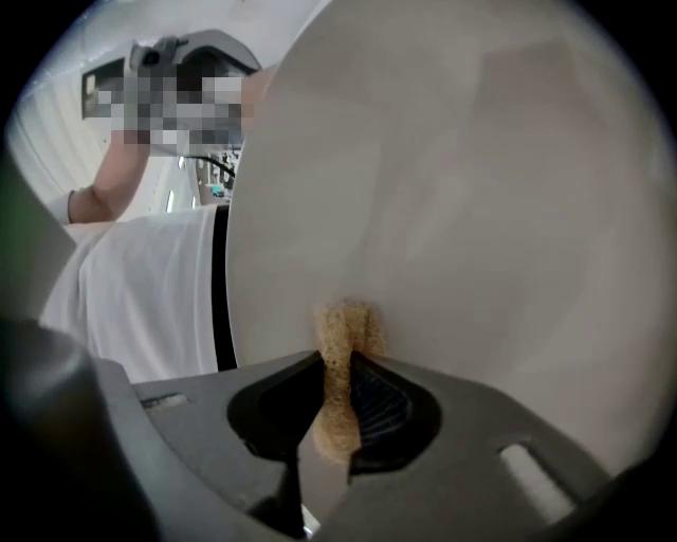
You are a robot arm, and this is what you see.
Check whether the camera can see a tan sponge. (yes/no)
yes
Please report the distance between the lens and pixel (436, 387). [metres] Reply in plain English.
The depth of pixel (436, 387) is 0.052 m.
